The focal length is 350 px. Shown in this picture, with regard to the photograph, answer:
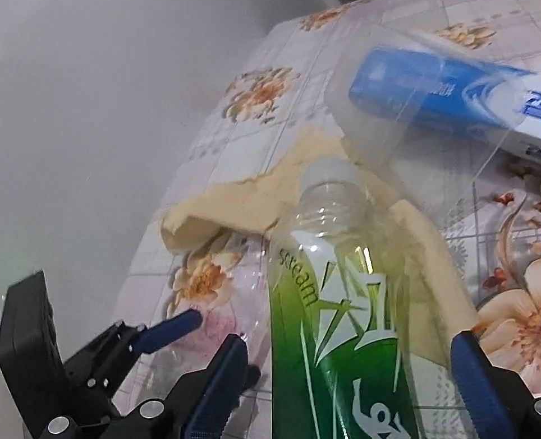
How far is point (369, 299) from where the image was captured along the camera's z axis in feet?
0.398

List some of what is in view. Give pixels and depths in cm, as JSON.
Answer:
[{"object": "green bottle", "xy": [350, 389], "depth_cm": 10.1}, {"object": "blue-and-white box", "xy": [537, 120], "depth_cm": 13.4}]

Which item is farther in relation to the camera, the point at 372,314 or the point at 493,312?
the point at 493,312

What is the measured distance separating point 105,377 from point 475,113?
283 mm

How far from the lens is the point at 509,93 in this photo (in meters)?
0.149

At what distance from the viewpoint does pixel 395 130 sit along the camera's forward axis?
0.221 m

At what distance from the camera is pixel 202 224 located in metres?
0.307

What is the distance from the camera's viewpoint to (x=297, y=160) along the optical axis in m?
0.322

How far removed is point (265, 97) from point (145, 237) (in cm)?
25.7

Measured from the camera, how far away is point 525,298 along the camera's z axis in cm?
13.1

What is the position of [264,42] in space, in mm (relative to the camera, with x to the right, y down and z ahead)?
(-33, -387, 689)

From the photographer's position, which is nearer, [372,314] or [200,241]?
[372,314]

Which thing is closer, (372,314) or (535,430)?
(535,430)

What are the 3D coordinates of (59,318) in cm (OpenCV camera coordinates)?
(-27.7, 11.3, 36.8)

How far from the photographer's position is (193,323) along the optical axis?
26.0 centimetres

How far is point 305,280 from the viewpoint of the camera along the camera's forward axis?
132mm

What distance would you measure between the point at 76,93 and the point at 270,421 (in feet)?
1.599

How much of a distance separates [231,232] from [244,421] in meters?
0.177
